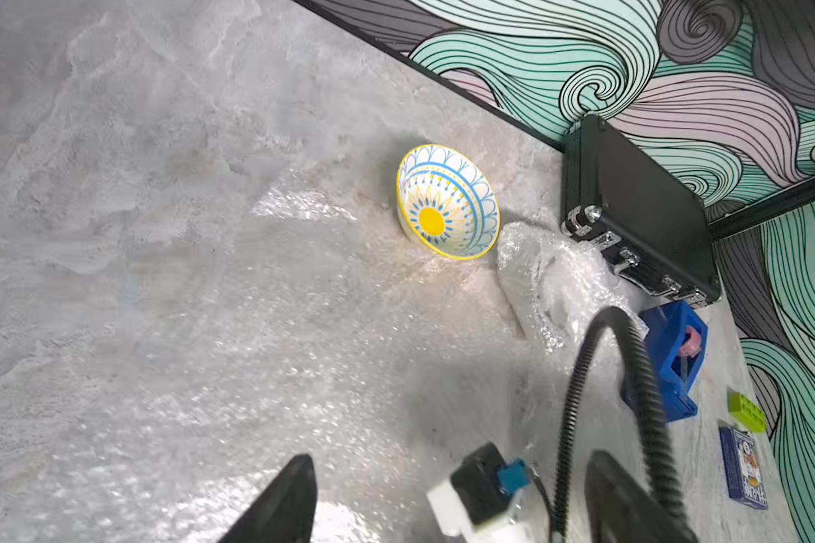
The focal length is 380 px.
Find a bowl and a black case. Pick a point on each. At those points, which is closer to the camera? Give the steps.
Bowl: at (448, 207), depth ≈ 43.8 cm
Black case: at (632, 209), depth ≈ 54.3 cm
Compare the depths: 43.8 < 54.3
Answer: bowl
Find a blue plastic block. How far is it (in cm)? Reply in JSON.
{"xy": [669, 317], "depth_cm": 52.3}
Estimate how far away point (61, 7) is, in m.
0.315
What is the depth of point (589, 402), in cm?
45.2
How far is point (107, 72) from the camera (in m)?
0.314
